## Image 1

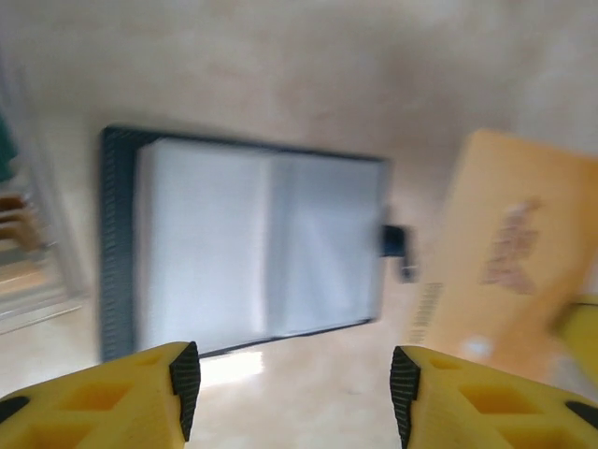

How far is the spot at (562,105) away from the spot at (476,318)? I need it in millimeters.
324 millimeters
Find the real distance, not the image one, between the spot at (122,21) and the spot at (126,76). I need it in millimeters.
21 millimeters
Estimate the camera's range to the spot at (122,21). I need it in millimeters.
146 millimeters
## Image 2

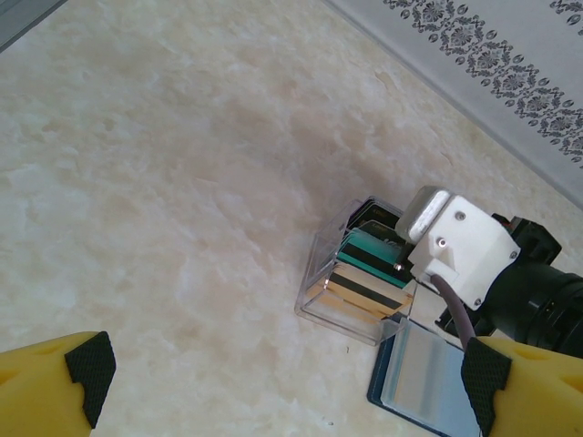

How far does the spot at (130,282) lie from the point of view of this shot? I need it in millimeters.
309 millimeters
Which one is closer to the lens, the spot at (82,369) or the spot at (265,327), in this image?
the spot at (82,369)
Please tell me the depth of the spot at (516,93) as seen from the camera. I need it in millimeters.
593 millimeters
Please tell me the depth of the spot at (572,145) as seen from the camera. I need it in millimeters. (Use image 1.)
366 millimeters
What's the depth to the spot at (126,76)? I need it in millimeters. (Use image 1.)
149 millimeters
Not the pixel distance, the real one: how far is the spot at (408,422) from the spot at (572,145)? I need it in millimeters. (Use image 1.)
402 millimeters
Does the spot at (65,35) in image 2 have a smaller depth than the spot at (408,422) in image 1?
no
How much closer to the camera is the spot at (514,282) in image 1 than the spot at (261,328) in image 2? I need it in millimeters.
217 millimeters
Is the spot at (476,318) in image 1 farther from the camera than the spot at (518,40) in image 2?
no
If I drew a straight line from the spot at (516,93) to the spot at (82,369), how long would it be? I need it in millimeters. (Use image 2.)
714 millimeters
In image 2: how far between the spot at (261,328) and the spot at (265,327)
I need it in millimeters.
4 millimeters
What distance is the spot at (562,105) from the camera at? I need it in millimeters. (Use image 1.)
347 millimeters
